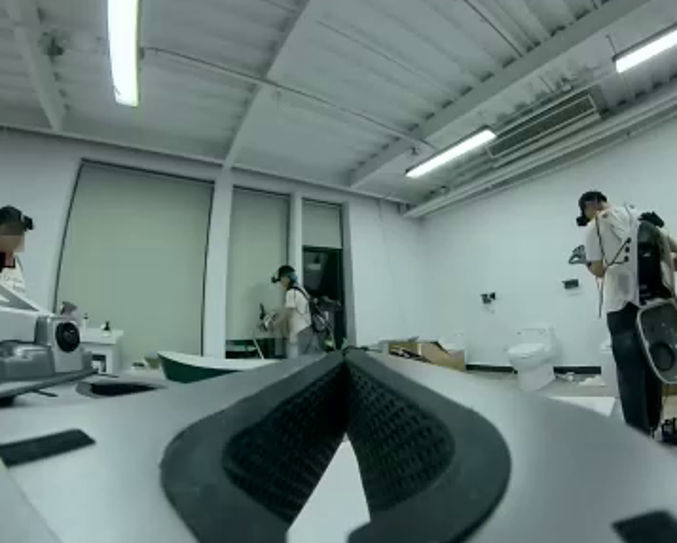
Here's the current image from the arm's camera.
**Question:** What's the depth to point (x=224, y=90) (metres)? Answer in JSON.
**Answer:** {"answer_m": 2.205}

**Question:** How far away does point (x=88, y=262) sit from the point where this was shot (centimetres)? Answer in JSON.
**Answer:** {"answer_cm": 258.2}

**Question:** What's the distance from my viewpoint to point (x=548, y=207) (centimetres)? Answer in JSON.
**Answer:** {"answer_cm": 310.9}

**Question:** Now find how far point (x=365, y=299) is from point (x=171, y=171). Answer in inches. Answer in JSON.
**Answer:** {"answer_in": 121.1}

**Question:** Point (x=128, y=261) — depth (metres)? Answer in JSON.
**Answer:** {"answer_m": 2.821}

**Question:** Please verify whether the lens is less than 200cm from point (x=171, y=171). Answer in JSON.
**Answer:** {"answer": false}

